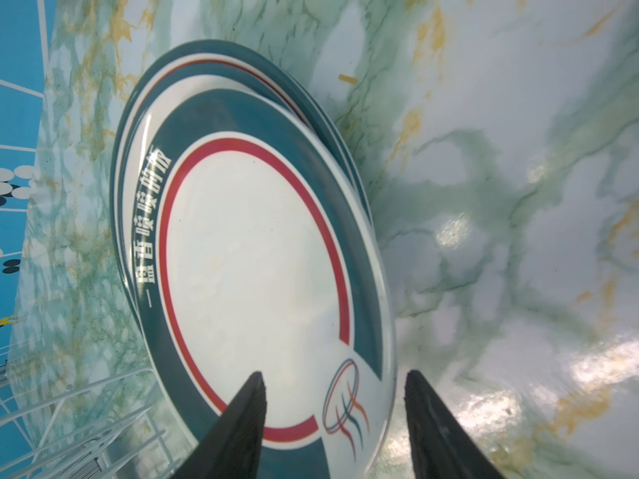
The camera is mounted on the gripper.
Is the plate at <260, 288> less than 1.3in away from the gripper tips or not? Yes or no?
no
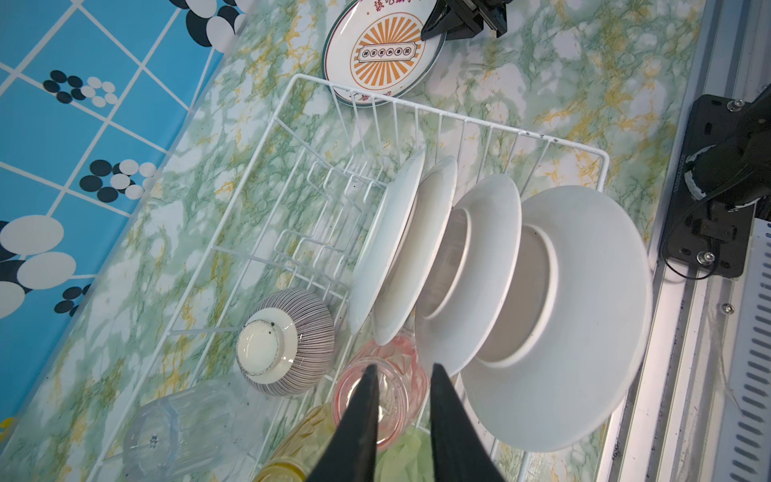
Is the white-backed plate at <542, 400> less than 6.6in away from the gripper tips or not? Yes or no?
yes
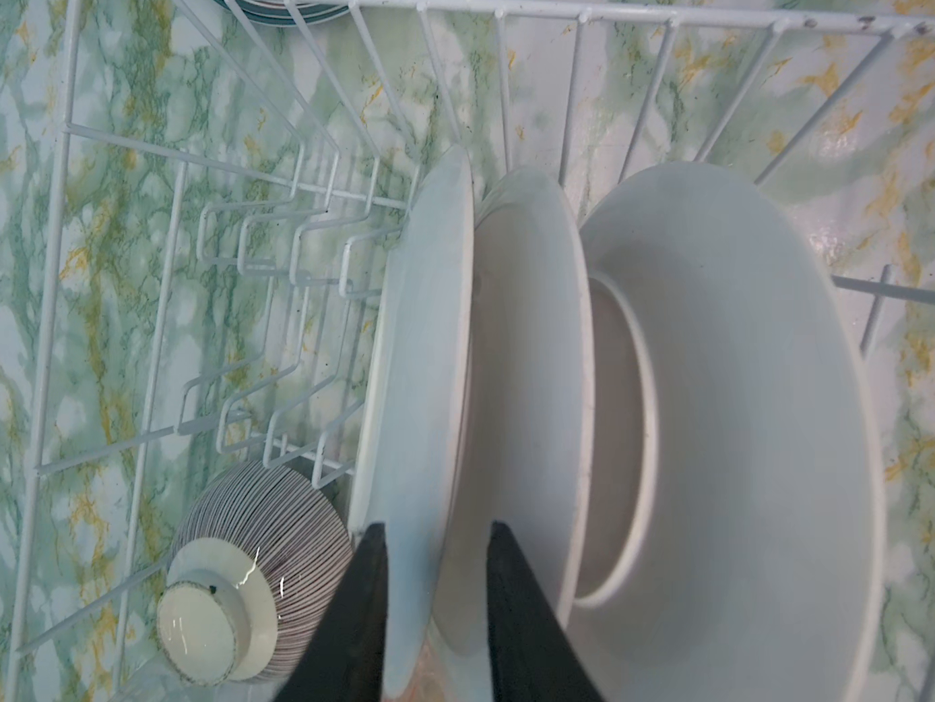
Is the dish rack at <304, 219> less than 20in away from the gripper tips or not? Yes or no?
yes
